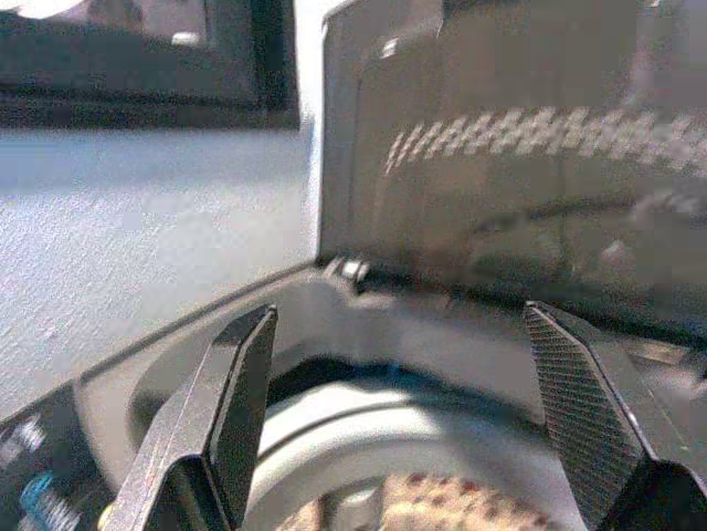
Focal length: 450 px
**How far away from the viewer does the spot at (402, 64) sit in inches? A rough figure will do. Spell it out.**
sixteen inches

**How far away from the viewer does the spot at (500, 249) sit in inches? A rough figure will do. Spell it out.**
fifteen inches

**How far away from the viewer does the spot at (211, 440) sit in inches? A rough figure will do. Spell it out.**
three inches

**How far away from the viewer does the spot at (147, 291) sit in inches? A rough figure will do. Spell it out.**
twenty-one inches

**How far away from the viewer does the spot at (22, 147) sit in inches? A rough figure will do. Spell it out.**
sixteen inches

